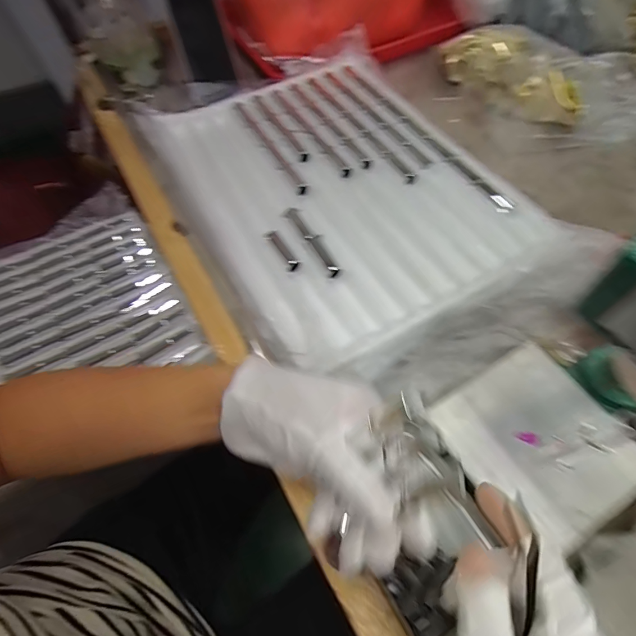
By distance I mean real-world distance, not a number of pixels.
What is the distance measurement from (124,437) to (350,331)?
200mm

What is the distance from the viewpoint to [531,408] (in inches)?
12.20

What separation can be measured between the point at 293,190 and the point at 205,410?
0.943 ft

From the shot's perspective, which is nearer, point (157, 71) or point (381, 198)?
point (381, 198)

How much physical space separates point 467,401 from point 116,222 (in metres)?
0.63

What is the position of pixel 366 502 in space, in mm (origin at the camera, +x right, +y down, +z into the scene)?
(24, 92, 194)

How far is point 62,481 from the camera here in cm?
54.5

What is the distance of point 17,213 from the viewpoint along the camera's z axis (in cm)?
85.1

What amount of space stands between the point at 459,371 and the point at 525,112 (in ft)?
1.41

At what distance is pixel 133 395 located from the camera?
270 millimetres

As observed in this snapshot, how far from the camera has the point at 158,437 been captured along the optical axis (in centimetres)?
27.5

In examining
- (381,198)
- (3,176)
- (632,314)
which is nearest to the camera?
(632,314)

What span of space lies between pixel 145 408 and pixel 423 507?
0.19m

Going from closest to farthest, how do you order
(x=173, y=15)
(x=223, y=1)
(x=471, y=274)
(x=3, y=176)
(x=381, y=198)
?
1. (x=471, y=274)
2. (x=381, y=198)
3. (x=173, y=15)
4. (x=223, y=1)
5. (x=3, y=176)

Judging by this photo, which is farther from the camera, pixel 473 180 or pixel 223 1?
pixel 223 1

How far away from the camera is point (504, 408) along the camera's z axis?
30.9cm

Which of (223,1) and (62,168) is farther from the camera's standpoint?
(62,168)

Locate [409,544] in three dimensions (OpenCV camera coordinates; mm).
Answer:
(49, 122, 208)

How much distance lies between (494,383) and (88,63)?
0.68m

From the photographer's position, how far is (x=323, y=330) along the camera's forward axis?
13.91 inches

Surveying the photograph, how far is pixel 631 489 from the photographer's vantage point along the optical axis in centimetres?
27.4

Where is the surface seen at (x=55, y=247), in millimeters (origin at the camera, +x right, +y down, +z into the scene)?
(-432, -116, 640)

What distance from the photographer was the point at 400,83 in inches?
23.98
